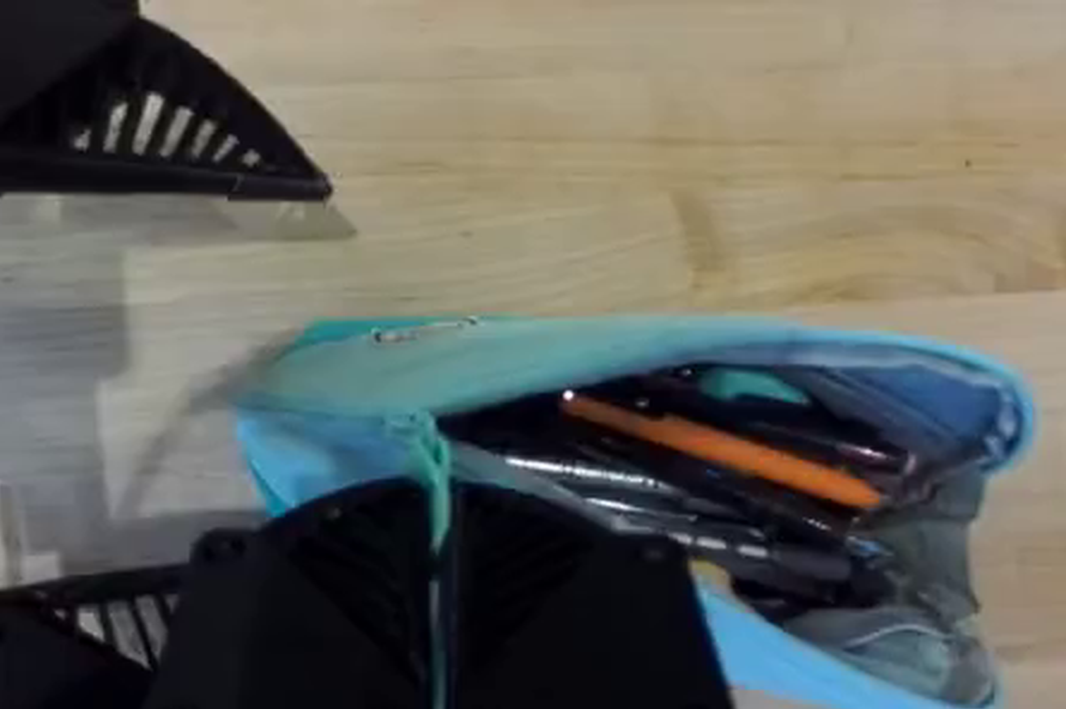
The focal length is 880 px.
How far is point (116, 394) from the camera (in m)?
0.303
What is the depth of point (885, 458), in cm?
27.4
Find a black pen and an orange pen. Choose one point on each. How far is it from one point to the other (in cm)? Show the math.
Black pen: at (707, 518), depth ≈ 27.6 cm
Orange pen: at (717, 449), depth ≈ 26.7 cm
Offset across the image ≈ 2.2 cm
Depth offset = 27.6 − 26.7 = 0.9 cm
Distance = √(offset across the image² + depth offset²) = √(2.2² + 0.9²) = 2.4 cm
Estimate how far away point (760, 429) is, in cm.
27.4
